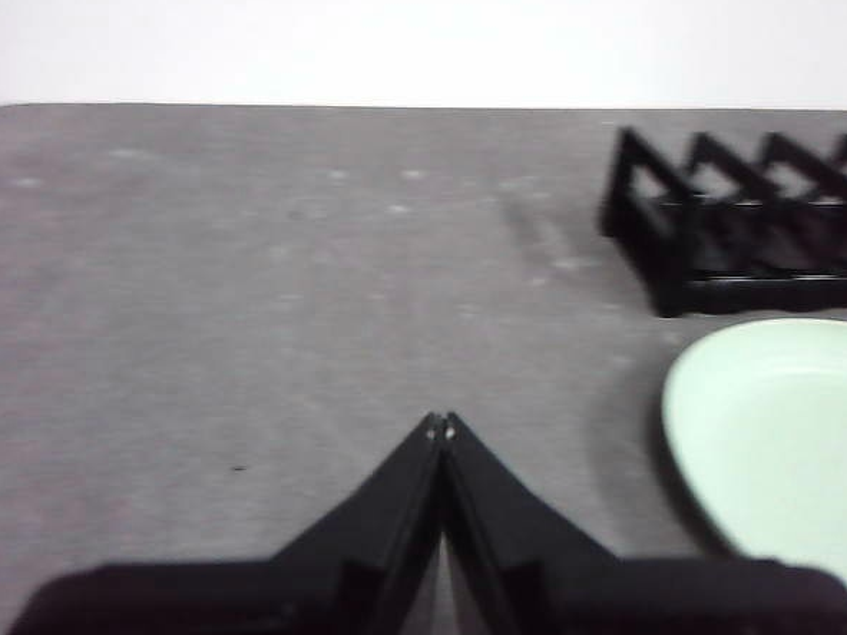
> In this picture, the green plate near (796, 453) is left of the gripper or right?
Right
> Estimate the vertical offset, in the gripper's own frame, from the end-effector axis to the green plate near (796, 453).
0.09 m down
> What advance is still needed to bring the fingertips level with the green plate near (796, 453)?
0.14 m
